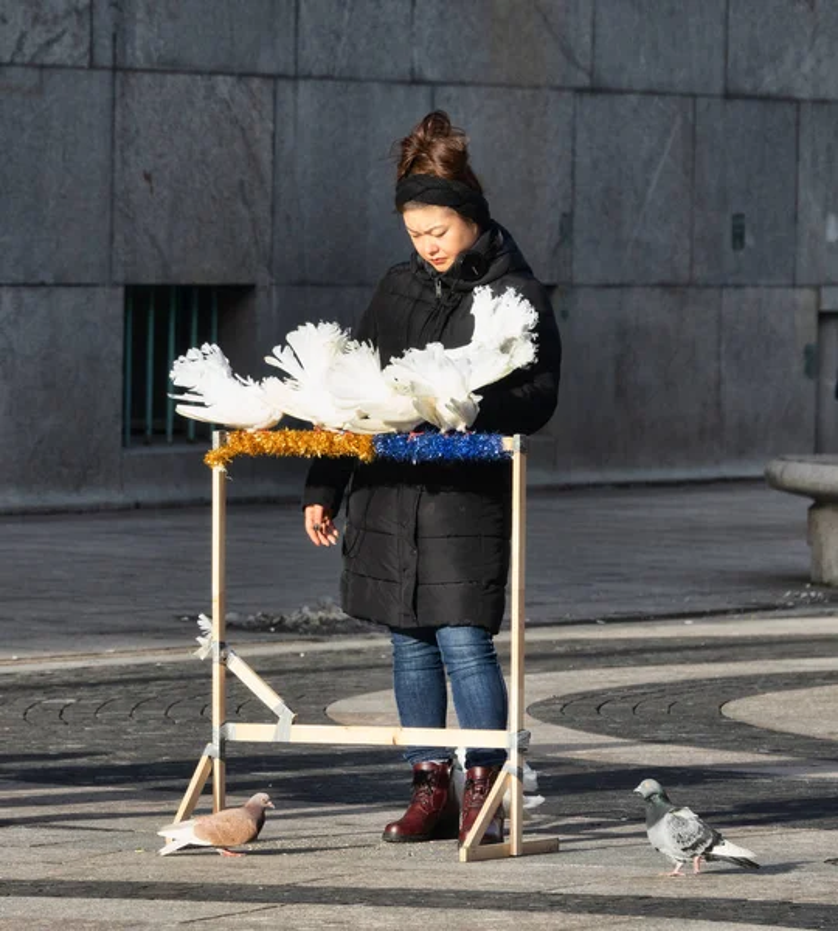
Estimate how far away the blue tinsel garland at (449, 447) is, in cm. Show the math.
Edges: (374, 449), (504, 445)
Real span: about 32.0 cm
Apparent span = sqrt((504 - 374)^2 + (449 - 445)^2) = 130 px
Focal length: about 5430 px
Depth = focal length * real span / apparent span = 5430 * 32.0 / 130 = 1336.6 cm
